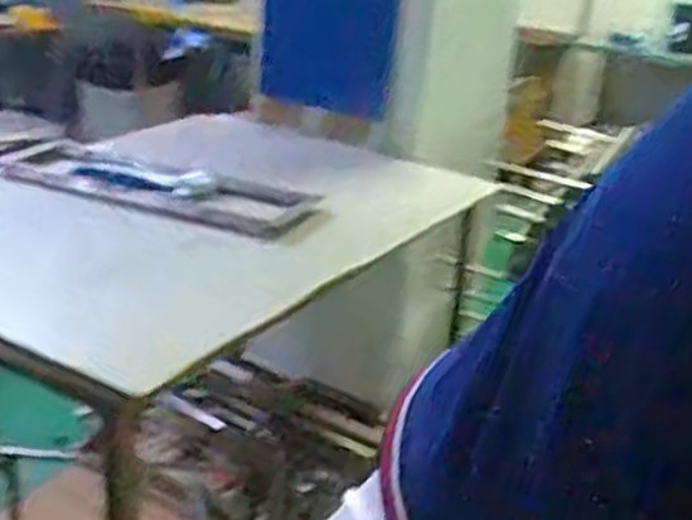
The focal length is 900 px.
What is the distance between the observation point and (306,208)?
144.6 centimetres

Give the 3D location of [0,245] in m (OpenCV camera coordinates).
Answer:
(-0.563, -0.024, 1.480)

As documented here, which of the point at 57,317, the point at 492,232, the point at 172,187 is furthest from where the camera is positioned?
the point at 492,232

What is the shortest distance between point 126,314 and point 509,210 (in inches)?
30.17

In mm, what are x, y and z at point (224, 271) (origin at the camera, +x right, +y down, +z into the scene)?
(-196, 19, 1466)

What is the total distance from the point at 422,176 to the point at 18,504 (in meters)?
0.922

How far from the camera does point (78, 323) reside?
5.190 feet

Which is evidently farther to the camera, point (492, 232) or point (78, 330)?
point (492, 232)

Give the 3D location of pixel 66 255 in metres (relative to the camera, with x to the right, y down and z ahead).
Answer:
(-0.460, -0.007, 1.489)

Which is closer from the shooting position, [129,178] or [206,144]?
[129,178]

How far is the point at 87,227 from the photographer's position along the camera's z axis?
1.436 metres

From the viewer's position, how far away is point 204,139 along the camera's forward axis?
1.668 metres

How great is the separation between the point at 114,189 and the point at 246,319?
32.4 cm

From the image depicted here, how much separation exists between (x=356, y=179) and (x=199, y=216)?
0.338 meters

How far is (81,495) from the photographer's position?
161.3cm

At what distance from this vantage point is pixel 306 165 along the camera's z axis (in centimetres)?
160.8

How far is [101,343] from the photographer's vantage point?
63.37 inches

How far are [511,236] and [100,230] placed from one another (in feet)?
2.720

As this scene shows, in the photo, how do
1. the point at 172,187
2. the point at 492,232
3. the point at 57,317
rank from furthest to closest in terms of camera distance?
the point at 492,232
the point at 57,317
the point at 172,187

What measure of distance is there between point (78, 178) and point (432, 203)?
0.600 metres

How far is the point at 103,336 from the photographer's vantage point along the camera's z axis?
1.598 metres

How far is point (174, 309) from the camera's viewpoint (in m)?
1.558

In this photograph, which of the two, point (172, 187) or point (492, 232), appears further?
point (492, 232)
